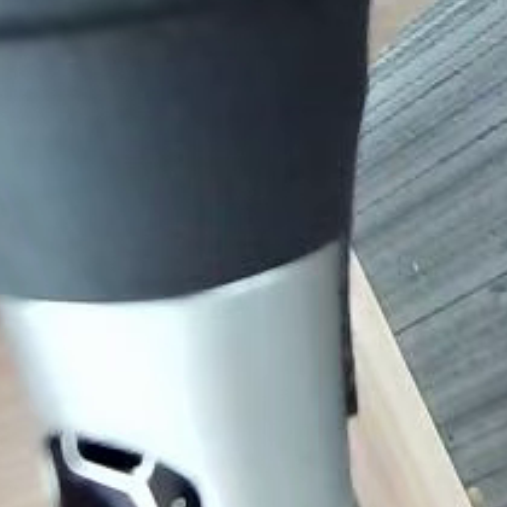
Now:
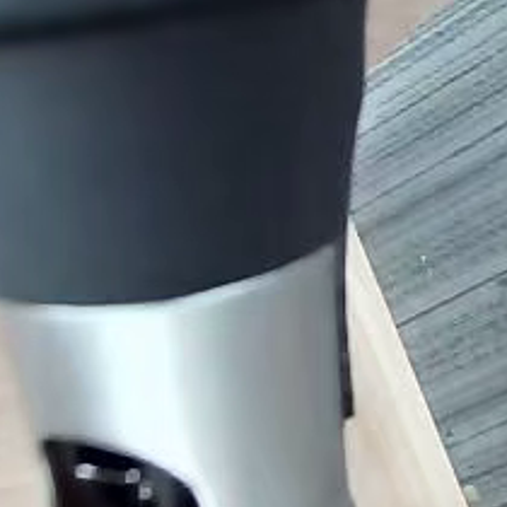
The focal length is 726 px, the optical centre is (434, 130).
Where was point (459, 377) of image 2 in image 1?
[458, 383]
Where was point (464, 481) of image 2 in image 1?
[468, 483]
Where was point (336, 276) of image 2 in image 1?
on the gripper
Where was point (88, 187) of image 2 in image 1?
on the gripper
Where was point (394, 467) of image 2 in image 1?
[397, 475]
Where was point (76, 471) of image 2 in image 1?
on the gripper
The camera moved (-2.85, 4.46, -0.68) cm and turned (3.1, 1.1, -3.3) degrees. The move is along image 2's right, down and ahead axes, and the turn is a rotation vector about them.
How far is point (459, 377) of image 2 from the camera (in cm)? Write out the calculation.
Same point in image 1: (458, 383)
Lens distortion: small
Corrected for the turn = (458, 383) rotated by (-3.1, -1.1, 3.3) degrees = (428, 428)
Parallax in y = 428 - 377 = 51 px
Pixels from centre = 428 - 130 = 298 px
Depth = (focal length * move down - pixels from centre * move ahead) / parallax = (726 * 4.46 - 298 * (-0.68)) / 51 = (3237.96 - (-202.64)) / 51 = 3440.6 / 51 = 67.5 cm
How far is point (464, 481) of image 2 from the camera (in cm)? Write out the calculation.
Same point in image 1: (468, 483)
Lens distortion: small
Corrected for the turn = (468, 483) rotated by (-3.1, -1.1, 3.3) degrees = (433, 534)
Parallax in y = 534 - 481 = 53 px
Pixels from centre = 534 - 130 = 404 px
Depth = (focal length * move down - pixels from centre * move ahead) / parallax = (726 * 4.46 - 404 * (-0.68)) / 53 = (3237.96 - (-274.72)) / 53 = 3512.68 / 53 = 66.3 cm
